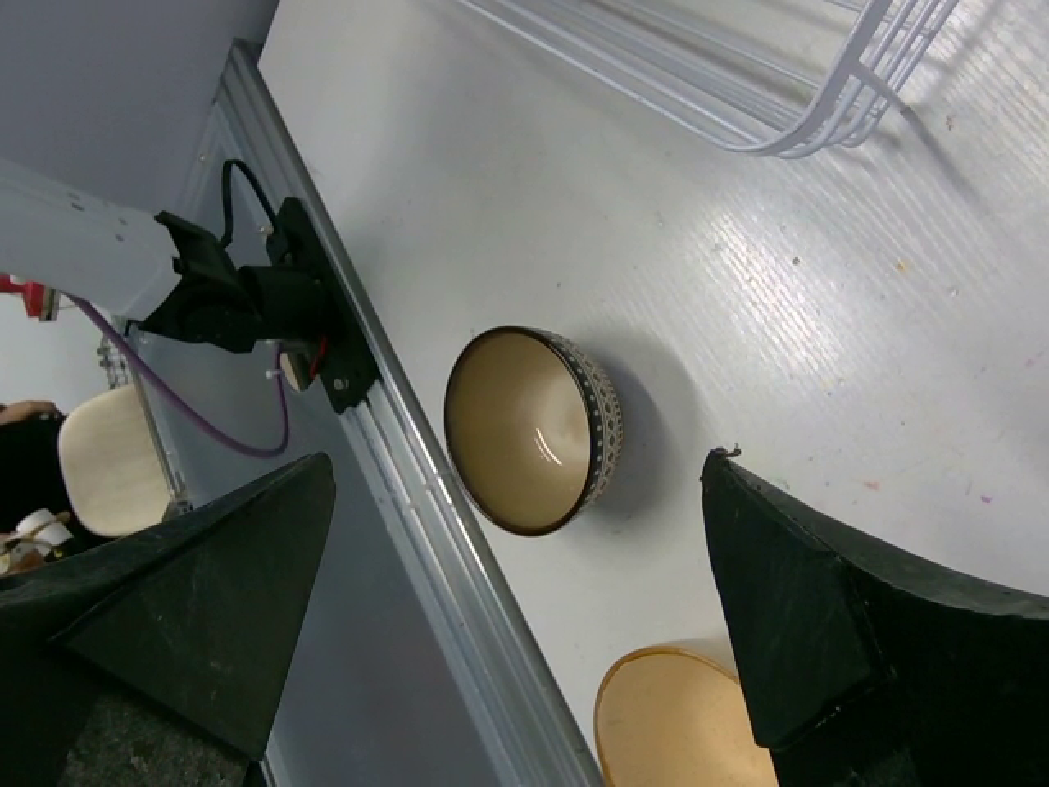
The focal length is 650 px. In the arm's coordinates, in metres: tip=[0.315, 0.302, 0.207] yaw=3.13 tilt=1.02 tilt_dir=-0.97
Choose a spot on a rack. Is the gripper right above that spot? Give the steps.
Rack: pixel (771, 77)
Where the gripper would land: (824, 398)
Gap right in the image ≈ -0.028 m
Gap up in the image ≈ 0.144 m
Image right, in the arm's axes = (cos(yaw), sin(yaw)) = (cos(3.13), sin(3.13)) = (-1.000, 0.012)
Image up, in the arm's axes = (-sin(yaw), cos(yaw)) = (-0.012, -1.000)
Move = gap right × image right + gap up × image up = -0.028 × (-1.000, 0.012) + 0.144 × (-0.012, -1.000) = (0.026, -0.144) m
Target = tip + move = (0.315, 0.302) + (0.026, -0.144) = (0.341, 0.158) m
Distance to move = √(0.026² + (-0.144)²) = 0.146 m
Lined up (within 0.02 m)? 0.146 ≥ 0.02, so no
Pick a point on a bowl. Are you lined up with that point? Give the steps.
Bowl: pixel (533, 417)
Where the gripper would land: (824, 398)
Gap right in the image ≈ -0.169 m
Gap up in the image ≈ -0.024 m
Image right, in the arm's axes = (cos(yaw), sin(yaw)) = (cos(3.13), sin(3.13)) = (-1.000, 0.012)
Image up, in the arm's axes = (-sin(yaw), cos(yaw)) = (-0.012, -1.000)
Move = gap right × image right + gap up × image up = -0.169 × (-1.000, 0.012) + (-0.024) × (-0.012, -1.000) = (0.169, 0.022) m
Target = tip + move = (0.315, 0.302) + (0.169, 0.022) = (0.484, 0.324) m
Distance to move = √(0.169² + 0.022²) = 0.170 m
Lined up (within 0.02 m)? 0.170 ≥ 0.02, so no
